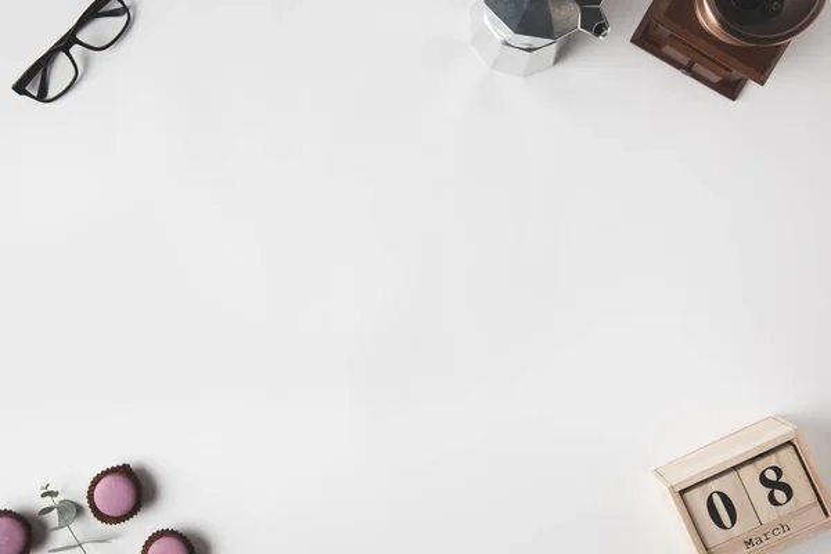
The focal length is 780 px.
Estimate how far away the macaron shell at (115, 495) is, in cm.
95.3
